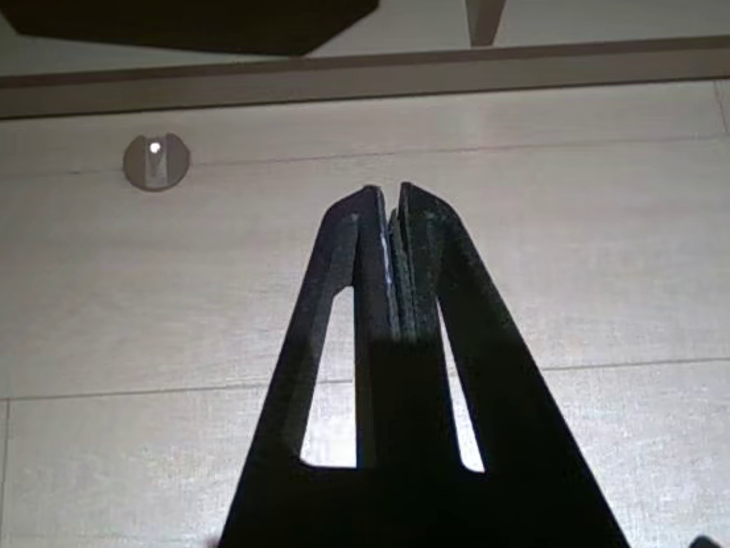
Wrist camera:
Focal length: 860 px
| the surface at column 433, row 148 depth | 29.6 inches |
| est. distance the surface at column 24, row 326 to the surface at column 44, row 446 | 4.0 inches |
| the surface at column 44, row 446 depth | 26.3 inches |
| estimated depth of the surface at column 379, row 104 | 30.0 inches |
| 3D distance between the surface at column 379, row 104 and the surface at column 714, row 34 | 11.0 inches |
